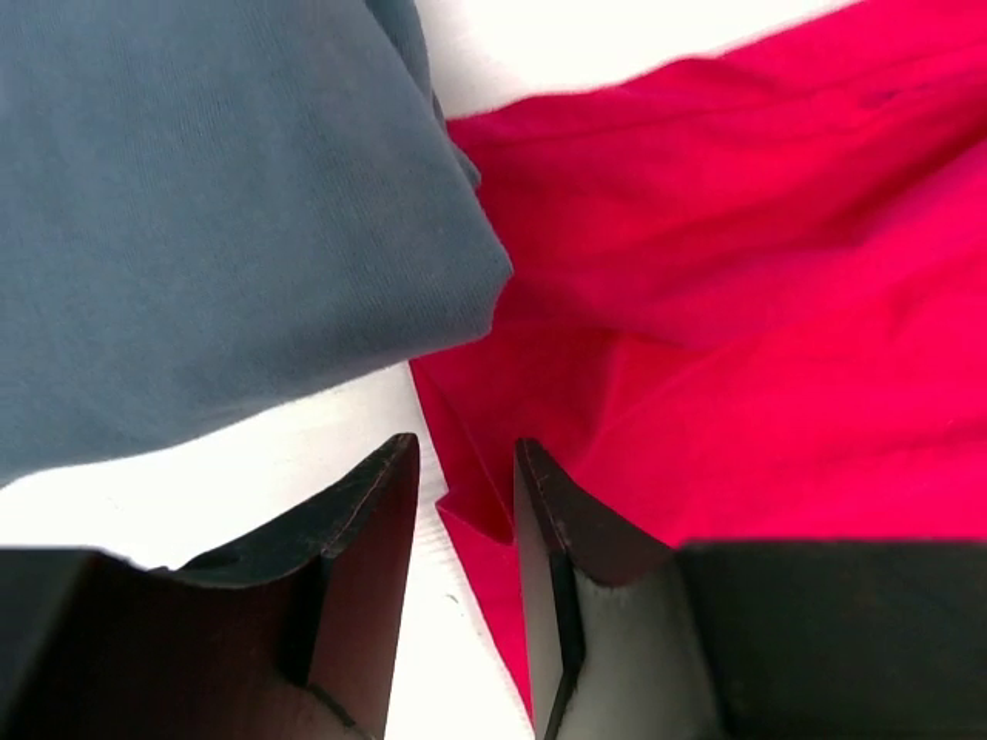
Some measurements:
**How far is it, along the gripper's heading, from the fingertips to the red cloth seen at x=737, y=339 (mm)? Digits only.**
28

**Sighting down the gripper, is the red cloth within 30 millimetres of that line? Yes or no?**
no

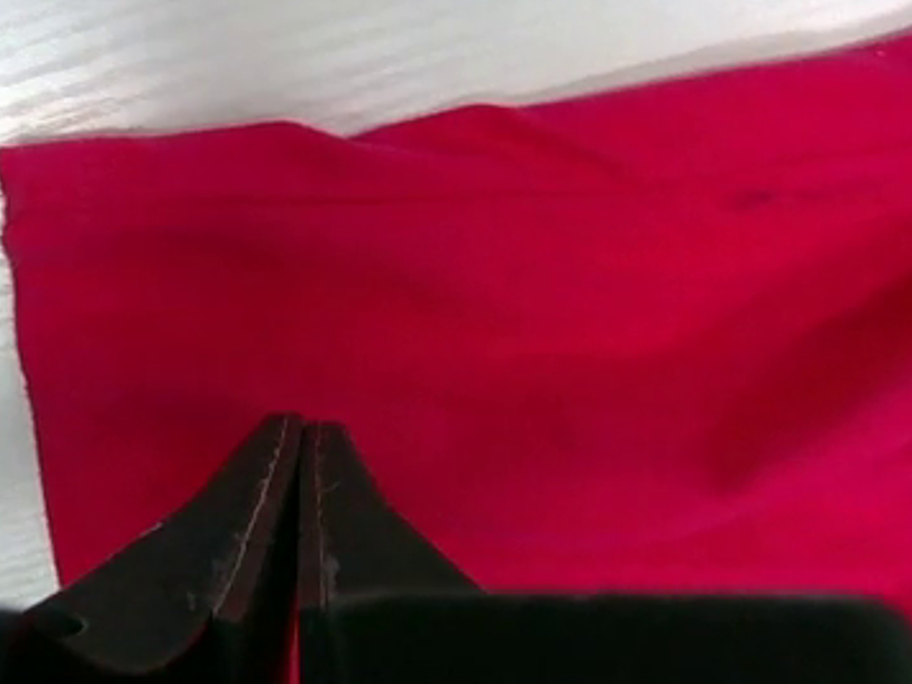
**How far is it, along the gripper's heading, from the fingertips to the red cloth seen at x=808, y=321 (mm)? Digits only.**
35

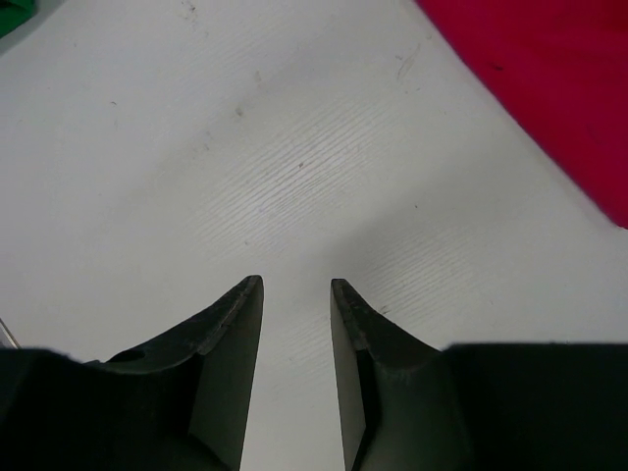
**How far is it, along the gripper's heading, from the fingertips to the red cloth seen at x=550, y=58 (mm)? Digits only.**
186

